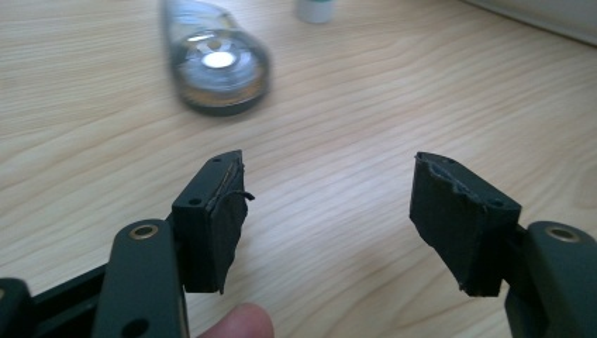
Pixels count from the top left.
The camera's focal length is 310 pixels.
Roughly how far is the tape dispenser at 214,66 from the point at 530,85 in the actual scene?
Options: 0.339 metres | 0.186 metres
=> 0.186 metres
What's the depth to the tape dispenser at 214,66?
Options: 0.141 metres | 0.287 metres | 0.069 metres | 0.034 metres
=> 0.141 metres
the point at 480,295 or the point at 78,242 nearer to camera
Options: the point at 480,295 | the point at 78,242
=> the point at 480,295
Range to the point at 61,148?
Options: 0.451 metres | 0.845 metres | 0.128 metres | 0.240 metres
=> 0.128 metres
Estimate, in the real 3D scene, the distance from the point at 431,114 to the point at 321,152.
Options: 0.130 metres | 0.067 metres
=> 0.067 metres
Could you estimate how far the point at 530,85 is from the camera?
Options: 0.392 metres | 0.088 metres | 0.830 metres | 0.185 metres
=> 0.185 metres
Based on this photo, what's the distance between the point at 61,148 and the point at 480,295?
Options: 0.159 metres | 0.079 metres | 0.112 metres | 0.226 metres
=> 0.159 metres
I need to know which of the point at 321,152 and the point at 59,292 is farther from the camera.
Options: the point at 59,292 | the point at 321,152
=> the point at 321,152
